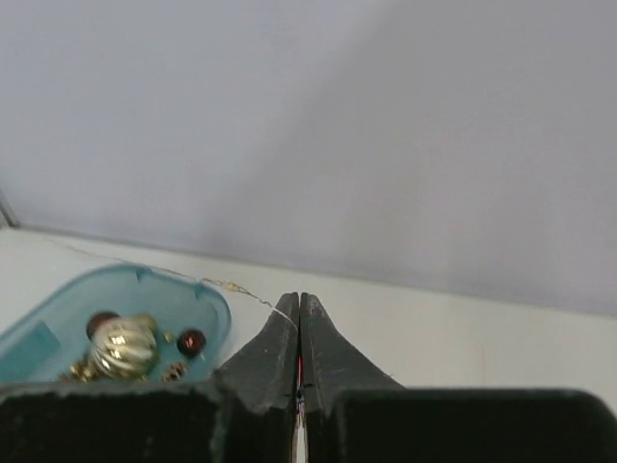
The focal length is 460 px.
Question: Distance from camera to the point at <297, 191>: does it exceed 840 millimetres? Write 1 for yes and 0 for no.
Answer: 0

Question: Distance from camera to the point at <148, 60>: does it exceed 300 millimetres? Write 1 for yes and 0 for no.
Answer: 1

Question: Distance from camera to the point at <609, 96>: does it exceed 840 millimetres? Write 1 for yes and 0 for no.
Answer: 0

Question: Distance from camera to the point at <236, 254>: does it exceed 400 millimetres? Write 1 for yes and 0 for no.
Answer: 1

